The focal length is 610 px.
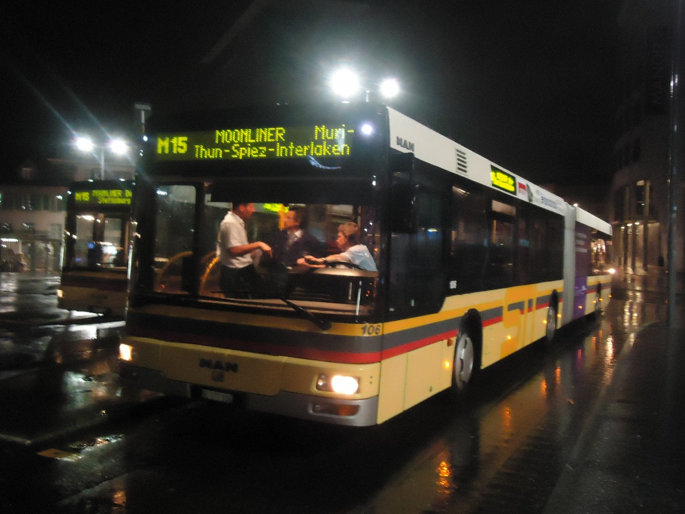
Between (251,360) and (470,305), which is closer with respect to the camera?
(251,360)

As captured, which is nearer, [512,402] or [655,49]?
[512,402]

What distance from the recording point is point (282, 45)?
23341mm

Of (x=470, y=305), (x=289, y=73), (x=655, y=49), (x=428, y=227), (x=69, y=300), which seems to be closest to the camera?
(x=428, y=227)

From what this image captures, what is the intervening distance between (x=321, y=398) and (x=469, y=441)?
202 centimetres

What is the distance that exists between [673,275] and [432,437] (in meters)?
12.9

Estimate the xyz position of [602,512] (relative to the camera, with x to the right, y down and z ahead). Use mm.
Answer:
(1883, 1850, 4434)

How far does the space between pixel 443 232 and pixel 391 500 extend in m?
2.90

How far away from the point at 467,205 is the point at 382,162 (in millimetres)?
2471

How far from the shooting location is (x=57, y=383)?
7.91 metres

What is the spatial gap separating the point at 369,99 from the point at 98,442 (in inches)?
157

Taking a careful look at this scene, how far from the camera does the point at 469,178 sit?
7280mm

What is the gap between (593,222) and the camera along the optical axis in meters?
16.6

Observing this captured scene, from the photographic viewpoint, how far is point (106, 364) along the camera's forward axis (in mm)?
9323

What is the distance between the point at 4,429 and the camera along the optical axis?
5940 mm

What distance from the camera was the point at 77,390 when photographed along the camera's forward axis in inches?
298

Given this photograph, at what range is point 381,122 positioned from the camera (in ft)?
16.6

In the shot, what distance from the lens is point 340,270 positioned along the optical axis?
5.14 meters

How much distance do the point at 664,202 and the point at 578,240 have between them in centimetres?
4315

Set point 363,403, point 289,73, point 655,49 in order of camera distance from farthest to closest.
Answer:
point 655,49 → point 289,73 → point 363,403

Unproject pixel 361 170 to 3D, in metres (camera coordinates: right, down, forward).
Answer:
(0.16, -0.71, 5.02)

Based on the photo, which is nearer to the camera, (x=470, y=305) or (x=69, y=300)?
(x=470, y=305)

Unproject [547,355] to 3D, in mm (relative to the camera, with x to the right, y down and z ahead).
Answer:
(3918, 1881, 11710)
